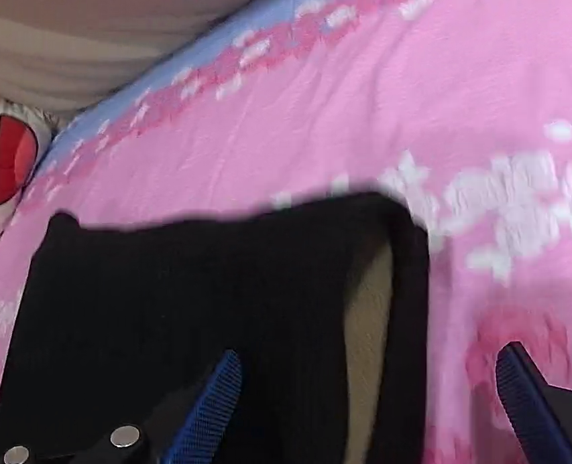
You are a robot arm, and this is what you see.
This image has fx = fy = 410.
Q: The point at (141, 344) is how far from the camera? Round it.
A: 20 centimetres
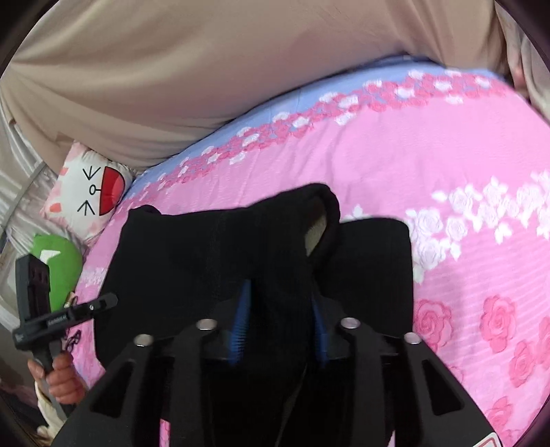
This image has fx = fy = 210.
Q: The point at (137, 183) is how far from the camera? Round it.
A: 69 centimetres
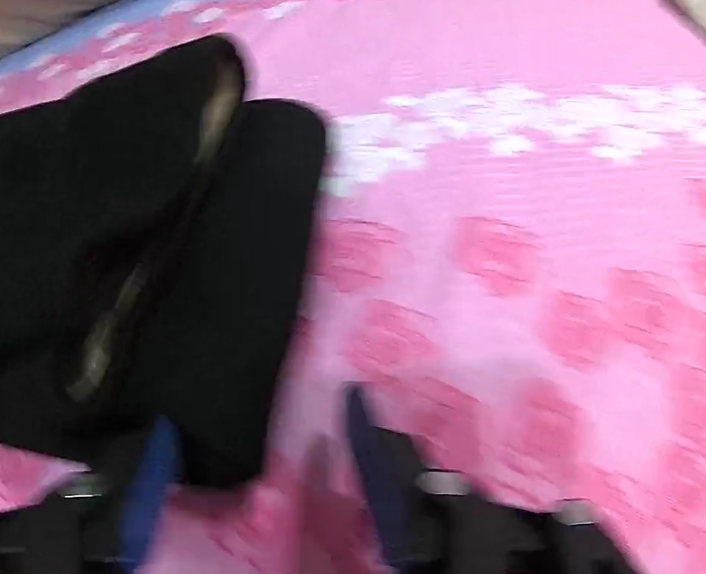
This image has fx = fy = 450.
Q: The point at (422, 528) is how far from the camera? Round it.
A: 7 centimetres
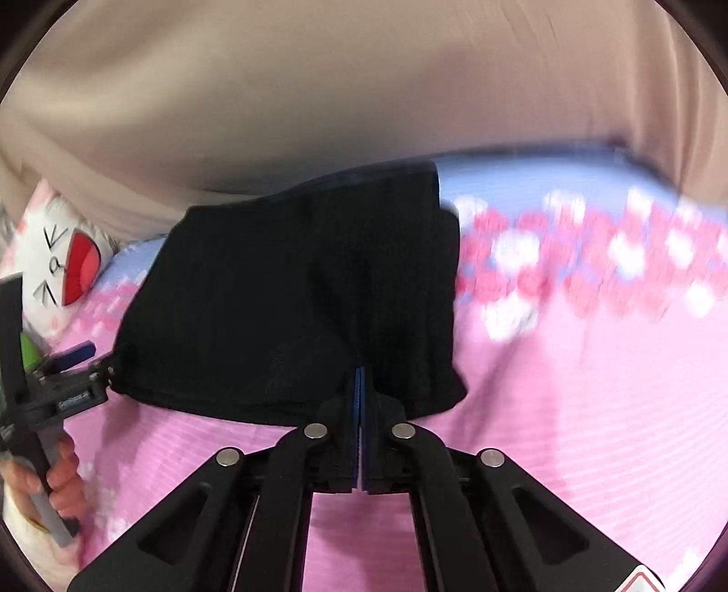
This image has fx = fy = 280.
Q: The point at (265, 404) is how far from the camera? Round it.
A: 14 centimetres
